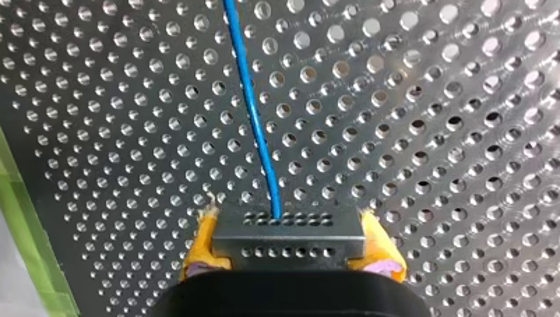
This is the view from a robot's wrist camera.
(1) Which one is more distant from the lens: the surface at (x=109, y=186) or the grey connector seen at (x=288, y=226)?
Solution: The surface at (x=109, y=186).
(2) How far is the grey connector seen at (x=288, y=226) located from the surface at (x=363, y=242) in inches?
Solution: 0.8 in.
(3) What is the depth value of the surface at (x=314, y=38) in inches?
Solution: 9.7 in.
